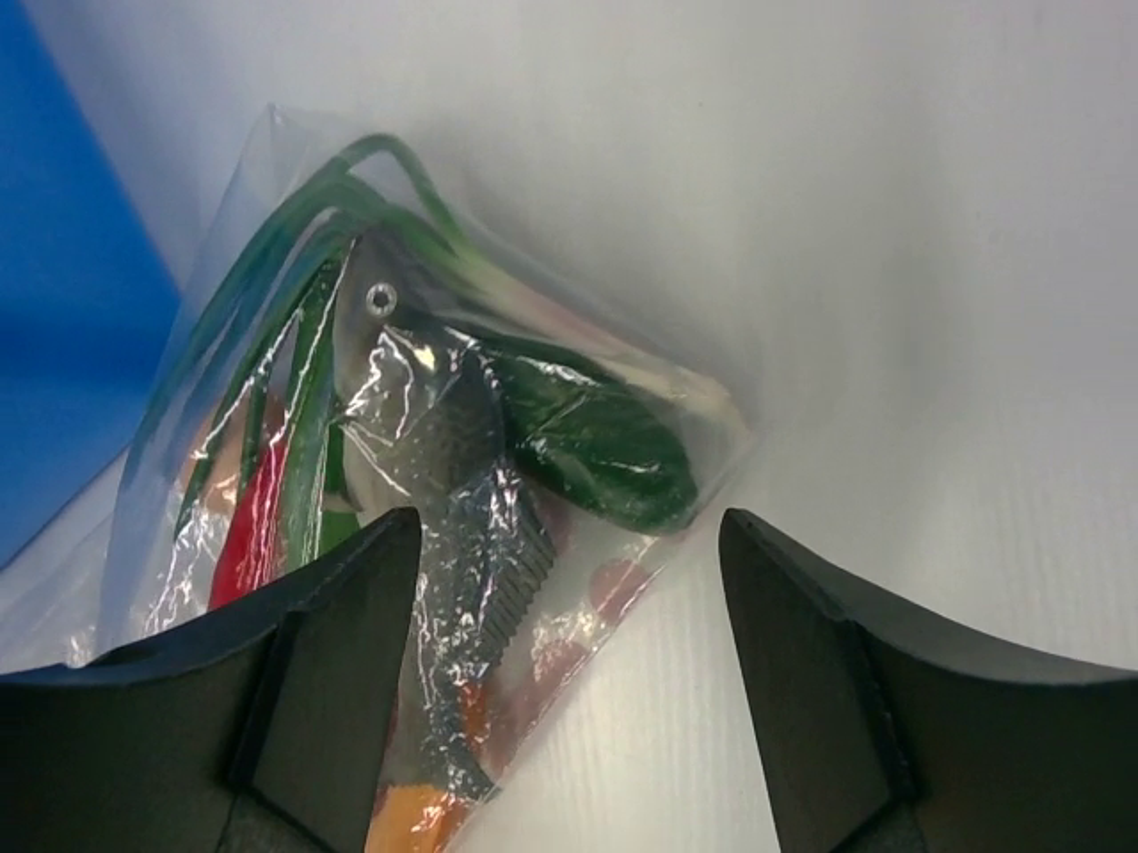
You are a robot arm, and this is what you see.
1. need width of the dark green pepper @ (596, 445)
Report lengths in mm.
42 mm
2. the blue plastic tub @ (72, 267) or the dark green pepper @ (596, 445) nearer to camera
the dark green pepper
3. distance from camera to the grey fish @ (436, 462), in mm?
225 mm
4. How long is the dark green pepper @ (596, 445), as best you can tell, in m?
0.073 m
